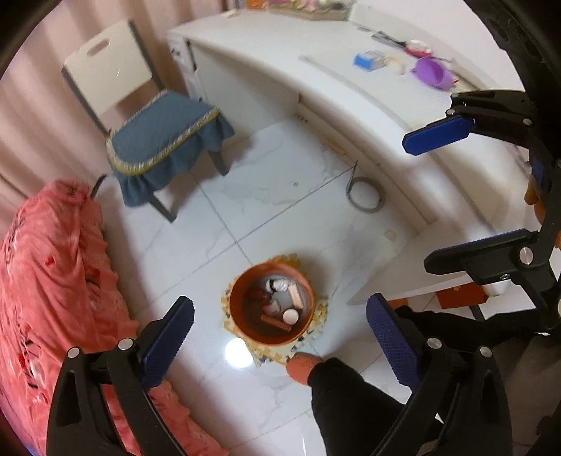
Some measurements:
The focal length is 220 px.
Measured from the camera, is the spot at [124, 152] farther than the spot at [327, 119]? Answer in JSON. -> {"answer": false}
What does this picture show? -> It shows a high view of a room with a pale tiled floor, where a round brown container of small items sits between black gripper parts, near a chair and a white counter.
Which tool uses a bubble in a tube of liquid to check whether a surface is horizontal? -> A spirit level does.
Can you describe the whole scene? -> A wide-angle camera looks down on a pale tiled floor, with black gripper parts reaching in from the bottom and right edges. A chair with a blue-grey cover stands at the upper left, above ruffled coral-red fabric, and a white counter with a few small objects runs along the upper right. A round brown container rests on a patterned mat on the floor, and someone's dark-clothed leg and bare foot are beside it.
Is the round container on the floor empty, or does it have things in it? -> It has several small items in it.
